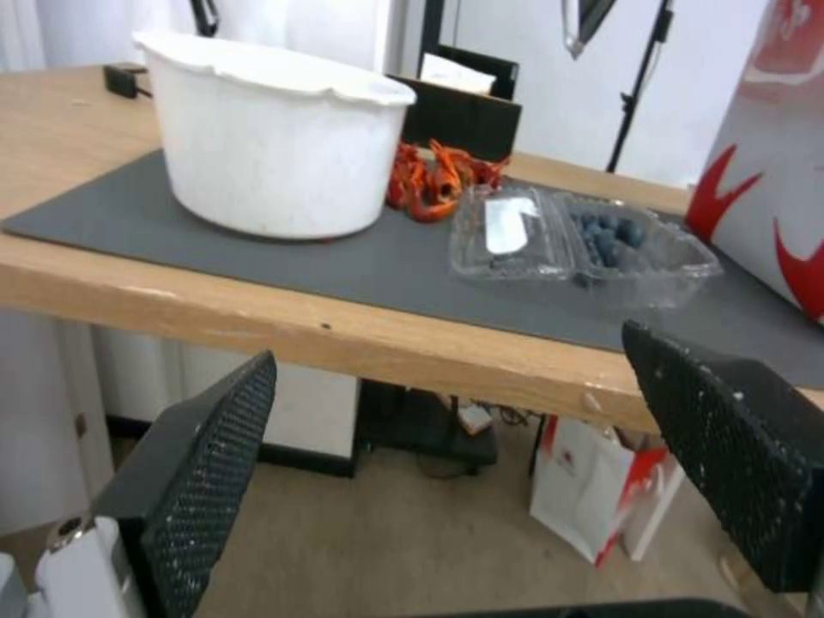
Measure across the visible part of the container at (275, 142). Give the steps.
Actual span ≈ 17.9 cm
Endpoints: (159, 123), (392, 162)
Span in pixels = √((392 − 159)² + (162 − 123)²) = 236 px
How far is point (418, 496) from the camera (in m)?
1.196
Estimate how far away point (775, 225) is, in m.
0.446
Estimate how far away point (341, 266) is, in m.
0.312
